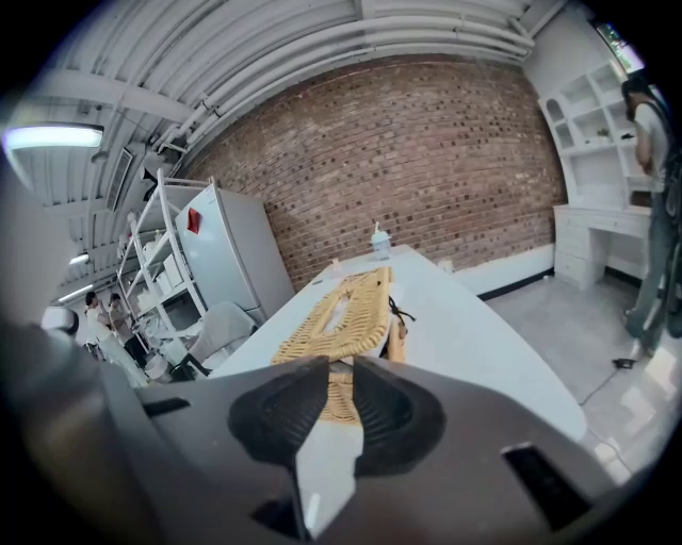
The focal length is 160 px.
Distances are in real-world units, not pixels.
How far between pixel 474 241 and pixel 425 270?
3.654 feet

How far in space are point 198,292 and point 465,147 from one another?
8.200 feet

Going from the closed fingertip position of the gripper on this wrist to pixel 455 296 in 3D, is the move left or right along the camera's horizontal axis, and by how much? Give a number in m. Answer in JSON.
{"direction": "right", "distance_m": 0.268}

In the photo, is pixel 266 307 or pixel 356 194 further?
pixel 356 194

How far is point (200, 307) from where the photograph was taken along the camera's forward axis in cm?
102.0

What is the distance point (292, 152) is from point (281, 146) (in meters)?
0.140

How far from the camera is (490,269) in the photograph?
1199mm

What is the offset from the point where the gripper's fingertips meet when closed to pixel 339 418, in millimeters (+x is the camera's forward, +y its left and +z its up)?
(43, -4, -113)

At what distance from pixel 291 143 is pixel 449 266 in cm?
178.7

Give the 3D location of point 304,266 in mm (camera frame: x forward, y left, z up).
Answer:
(1490, 359, 82)

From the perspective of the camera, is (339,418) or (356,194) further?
(356,194)

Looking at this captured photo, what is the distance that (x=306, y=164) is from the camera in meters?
1.212

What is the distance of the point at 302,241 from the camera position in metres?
1.420

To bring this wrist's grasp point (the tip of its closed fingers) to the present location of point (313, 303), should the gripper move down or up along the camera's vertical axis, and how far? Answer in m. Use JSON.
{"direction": "down", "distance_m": 0.050}

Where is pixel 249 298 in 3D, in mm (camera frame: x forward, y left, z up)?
(954, 598, -151)

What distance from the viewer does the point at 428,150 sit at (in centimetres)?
102.3

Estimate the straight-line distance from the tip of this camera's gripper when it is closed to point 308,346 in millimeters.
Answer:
54

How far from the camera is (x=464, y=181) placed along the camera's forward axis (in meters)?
1.042

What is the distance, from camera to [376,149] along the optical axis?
3.588 feet

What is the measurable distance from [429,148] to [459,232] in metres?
0.747

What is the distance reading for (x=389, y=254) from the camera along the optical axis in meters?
0.857

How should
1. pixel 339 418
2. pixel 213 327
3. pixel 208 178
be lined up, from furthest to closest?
pixel 208 178 > pixel 213 327 > pixel 339 418

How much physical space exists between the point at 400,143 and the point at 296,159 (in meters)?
0.883

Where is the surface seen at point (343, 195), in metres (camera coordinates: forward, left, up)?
(1.249, -0.011, 0.663)

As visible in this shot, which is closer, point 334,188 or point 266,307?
point 266,307

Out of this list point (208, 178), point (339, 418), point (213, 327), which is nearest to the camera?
point (339, 418)

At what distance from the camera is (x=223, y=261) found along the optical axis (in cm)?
89.9
